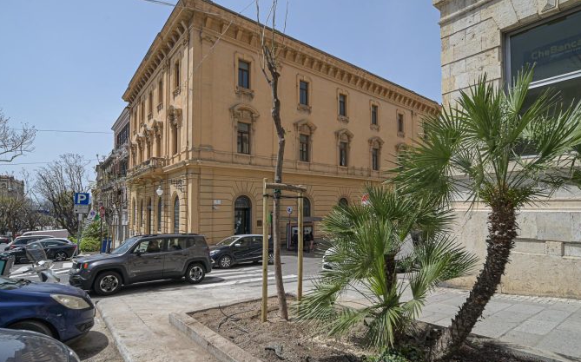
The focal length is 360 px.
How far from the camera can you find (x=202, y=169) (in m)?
21.6

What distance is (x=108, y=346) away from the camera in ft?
19.2

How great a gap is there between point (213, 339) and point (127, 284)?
22.5ft

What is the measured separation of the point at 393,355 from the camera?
12.9 ft

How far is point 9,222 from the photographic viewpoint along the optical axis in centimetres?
5012

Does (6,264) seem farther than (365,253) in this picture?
Yes

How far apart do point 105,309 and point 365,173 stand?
84.8 ft

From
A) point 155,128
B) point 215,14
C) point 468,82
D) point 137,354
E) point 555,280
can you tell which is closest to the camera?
point 137,354

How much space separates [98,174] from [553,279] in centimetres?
6520

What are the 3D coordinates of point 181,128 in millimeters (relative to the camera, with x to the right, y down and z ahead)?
(-6944, -3378, 23309)

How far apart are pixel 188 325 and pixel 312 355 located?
237cm

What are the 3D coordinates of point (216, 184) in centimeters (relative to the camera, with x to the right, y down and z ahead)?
(-444, 20, 2206)

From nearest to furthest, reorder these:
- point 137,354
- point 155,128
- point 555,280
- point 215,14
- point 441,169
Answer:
point 441,169
point 137,354
point 555,280
point 215,14
point 155,128

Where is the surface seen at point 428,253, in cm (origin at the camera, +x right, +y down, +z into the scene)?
(160, 84, 416)

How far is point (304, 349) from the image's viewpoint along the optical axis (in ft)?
14.8

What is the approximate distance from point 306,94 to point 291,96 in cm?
183

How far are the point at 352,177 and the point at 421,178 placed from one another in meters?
26.7

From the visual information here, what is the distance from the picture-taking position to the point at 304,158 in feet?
88.9

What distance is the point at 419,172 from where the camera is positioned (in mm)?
3508

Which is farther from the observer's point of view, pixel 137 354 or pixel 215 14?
pixel 215 14

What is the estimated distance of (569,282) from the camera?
22.6 feet

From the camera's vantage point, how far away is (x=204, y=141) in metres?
21.7

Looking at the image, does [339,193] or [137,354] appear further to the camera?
[339,193]
